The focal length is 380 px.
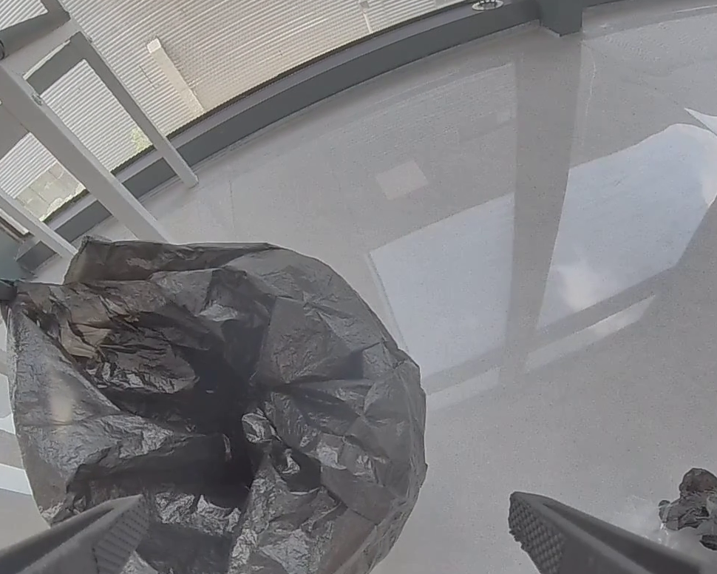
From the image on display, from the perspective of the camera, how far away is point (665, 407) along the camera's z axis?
31.5cm

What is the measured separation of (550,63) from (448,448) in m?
0.708

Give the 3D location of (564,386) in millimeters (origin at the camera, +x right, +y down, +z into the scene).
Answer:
(212, 99, 359)

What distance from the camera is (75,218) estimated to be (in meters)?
0.759

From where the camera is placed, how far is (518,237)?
465 mm

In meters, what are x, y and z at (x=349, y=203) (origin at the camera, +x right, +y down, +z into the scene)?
(-0.014, -0.128, 0.584)

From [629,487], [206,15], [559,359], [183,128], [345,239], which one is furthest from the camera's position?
[183,128]

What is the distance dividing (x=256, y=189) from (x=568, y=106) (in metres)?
0.563

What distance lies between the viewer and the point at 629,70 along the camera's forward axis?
576mm

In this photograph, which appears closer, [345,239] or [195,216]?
[345,239]

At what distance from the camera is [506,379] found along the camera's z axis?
381 millimetres

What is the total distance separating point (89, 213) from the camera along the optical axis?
0.767 m

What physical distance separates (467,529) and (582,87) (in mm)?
698

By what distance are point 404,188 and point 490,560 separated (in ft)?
1.589

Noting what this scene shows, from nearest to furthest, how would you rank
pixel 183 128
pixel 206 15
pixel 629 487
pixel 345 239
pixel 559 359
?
pixel 629 487 < pixel 559 359 < pixel 345 239 < pixel 206 15 < pixel 183 128

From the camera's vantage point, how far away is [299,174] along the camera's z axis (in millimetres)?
662

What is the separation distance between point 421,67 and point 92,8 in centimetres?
68.3

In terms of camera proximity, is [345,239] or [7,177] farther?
[7,177]

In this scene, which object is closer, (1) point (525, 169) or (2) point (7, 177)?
(1) point (525, 169)

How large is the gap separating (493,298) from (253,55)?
714 mm

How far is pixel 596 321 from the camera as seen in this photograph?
38.2 cm

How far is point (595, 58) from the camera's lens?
61.9 cm

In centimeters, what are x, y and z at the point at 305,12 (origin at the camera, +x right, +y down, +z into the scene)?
(-10.1, -58.1, 70.5)
